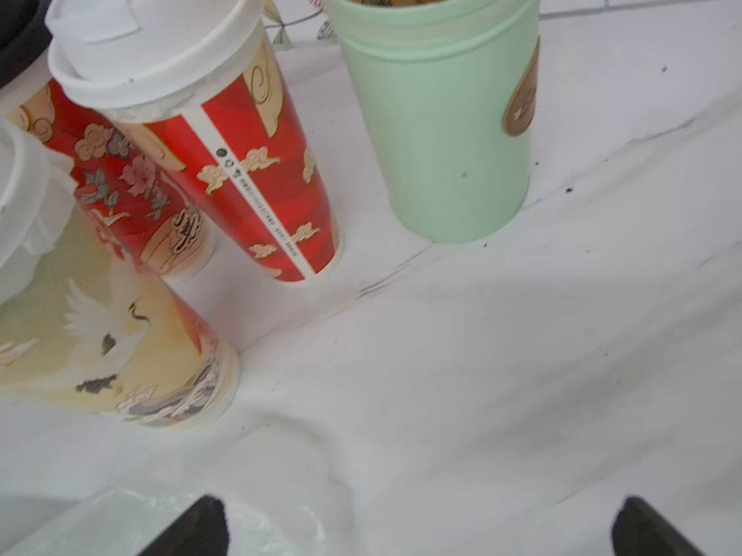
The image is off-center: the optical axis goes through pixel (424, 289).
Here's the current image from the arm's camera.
Assuming camera axes x forward, y right, z down, what's the position vector of the mint-green straw cup with respect to the gripper fingertips, in cm? (9.8, 0.9, -13.7)
What is the camera-relative position of the white lid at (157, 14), in cm, with the axes x forward, y right, z down? (15.3, -9.0, -8.4)
